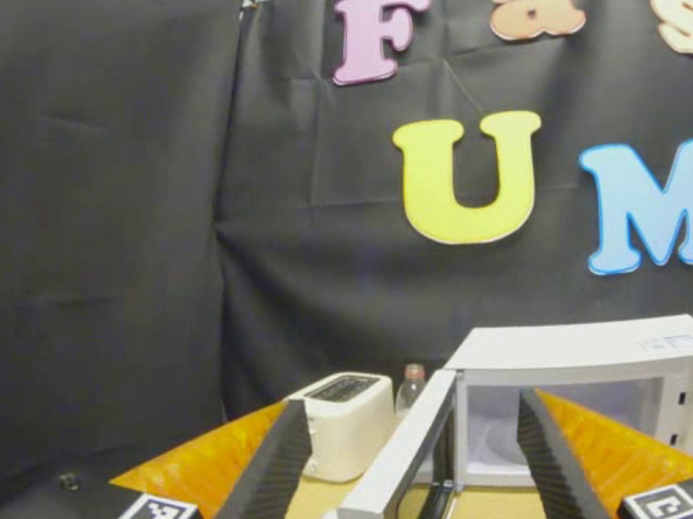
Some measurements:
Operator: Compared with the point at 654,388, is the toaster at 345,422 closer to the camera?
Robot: Nope
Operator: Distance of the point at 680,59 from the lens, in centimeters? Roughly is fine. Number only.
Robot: 73
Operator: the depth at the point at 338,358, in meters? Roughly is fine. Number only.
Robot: 1.04
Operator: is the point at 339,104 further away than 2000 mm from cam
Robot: Nope
